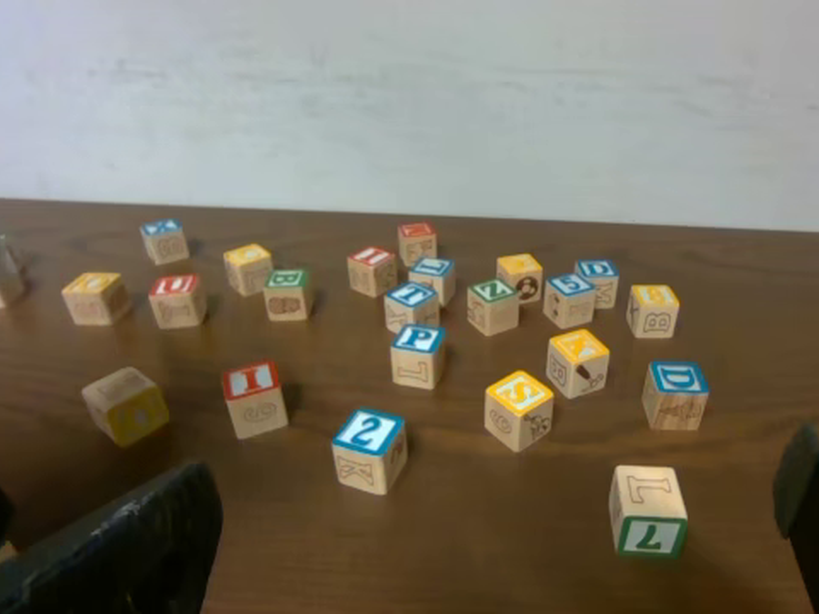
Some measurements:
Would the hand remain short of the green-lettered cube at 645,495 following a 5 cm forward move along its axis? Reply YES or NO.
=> YES.
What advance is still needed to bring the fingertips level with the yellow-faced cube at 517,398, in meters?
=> 0.191 m.
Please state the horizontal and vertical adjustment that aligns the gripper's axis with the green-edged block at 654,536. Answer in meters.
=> Right by 0.075 m, down by 0.133 m.
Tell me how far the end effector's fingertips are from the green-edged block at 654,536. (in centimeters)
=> 19.2 cm.
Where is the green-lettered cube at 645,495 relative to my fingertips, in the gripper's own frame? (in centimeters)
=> Right by 7.1 cm, down by 11.6 cm, forward by 12.5 cm.
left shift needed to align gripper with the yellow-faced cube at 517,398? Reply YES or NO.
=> NO.
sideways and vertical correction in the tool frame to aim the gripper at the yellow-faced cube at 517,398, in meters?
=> Right by 0.014 m, down by 0.107 m.
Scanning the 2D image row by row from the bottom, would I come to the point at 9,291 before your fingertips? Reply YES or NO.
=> NO.
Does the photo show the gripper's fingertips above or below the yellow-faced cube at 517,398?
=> Below.
